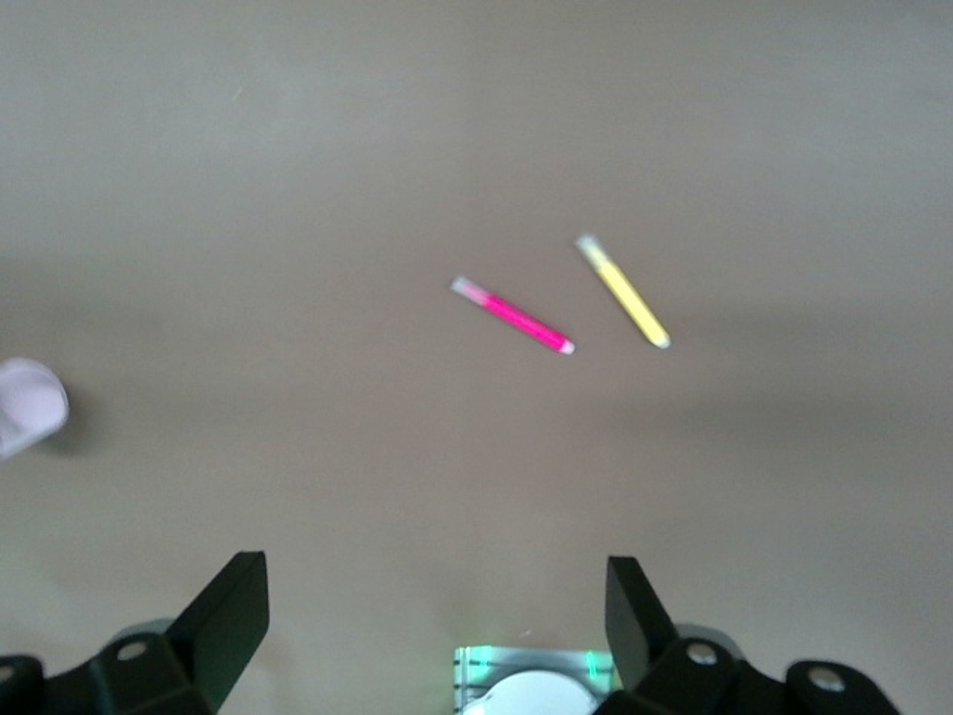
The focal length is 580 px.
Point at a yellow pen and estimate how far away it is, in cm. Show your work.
Position in the image: (614, 279)
Opposite edges: (582, 237), (666, 347)
Size in the image = √((666 - 582)² + (347 - 237)²) = 138 px
Physical size ≈ 13.8 cm
Depth = focal length · physical size / size in the image = 580 · 13.8 / 138 = 58.0 cm
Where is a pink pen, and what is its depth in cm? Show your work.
Position in the image: (465, 286)
Opposite edges: (455, 281), (573, 350)
Size in the image = √((573 - 455)² + (350 - 281)²) = 137 px
Physical size ≈ 13.7 cm
Depth = focal length · physical size / size in the image = 580 · 13.7 / 137 = 58.0 cm
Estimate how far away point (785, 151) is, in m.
0.513
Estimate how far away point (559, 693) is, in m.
0.676
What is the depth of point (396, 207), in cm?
55.2
